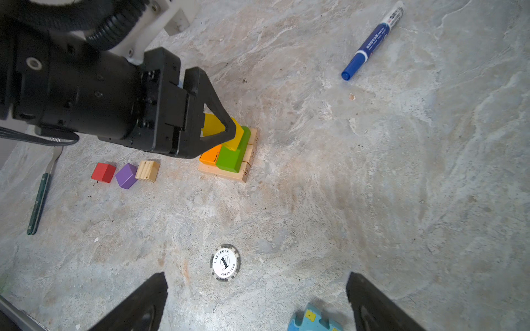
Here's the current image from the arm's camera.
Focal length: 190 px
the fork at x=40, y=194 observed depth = 37.0 centimeters.
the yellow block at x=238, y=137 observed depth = 23.2 centimeters.
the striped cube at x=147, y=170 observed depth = 30.3 centimeters.
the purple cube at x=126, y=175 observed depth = 31.2 centimeters.
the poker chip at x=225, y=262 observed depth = 23.2 centimeters.
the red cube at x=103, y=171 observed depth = 33.2 centimeters.
